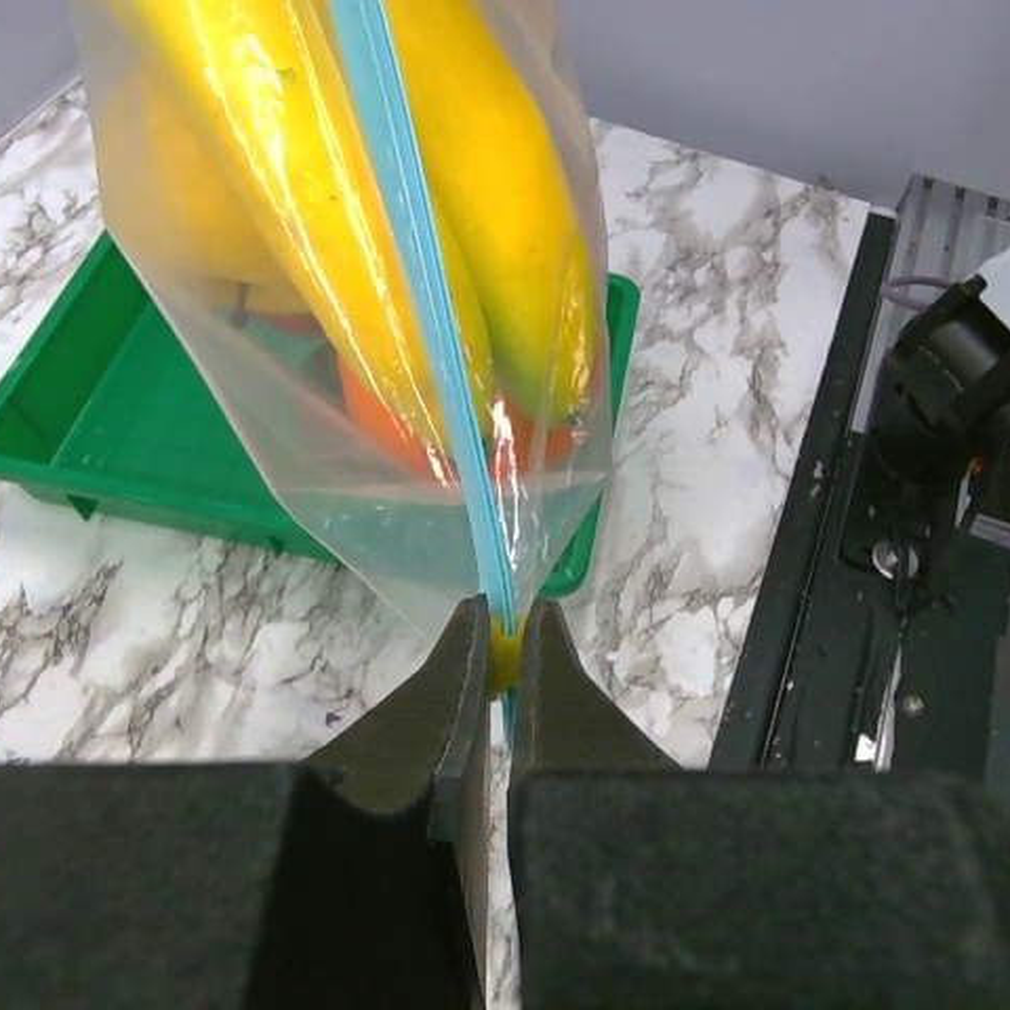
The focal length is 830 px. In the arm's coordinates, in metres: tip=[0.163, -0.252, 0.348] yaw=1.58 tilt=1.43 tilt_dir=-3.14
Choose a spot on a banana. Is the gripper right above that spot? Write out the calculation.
Banana: at (253, 68)
Going straight down, the gripper lands at: (497, 885)
Offset right in the picture ≈ -0.052 m
Offset up in the picture ≈ 0.087 m
Picture right, in the arm's axes = (cos(yaw), sin(yaw)) = (cos(1.58), sin(1.58)) = (-0.009, 1.000)
Picture up, in the arm's axes = (-sin(yaw), cos(yaw)) = (-1.000, -0.009)
Move = offset right × picture right + offset up × picture up = -0.052 × (-0.009, 1.000) + 0.087 × (-1.000, -0.009) = (-0.087, -0.053) m
Goal = tip + move = (0.163, -0.252) + (-0.087, -0.053) = (0.076, -0.305) m
Length of the move = √((-0.087)² + (-0.053)²) = 0.102 m
Lined up (within 0.02 m)? 0.102 ≥ 0.02, so no
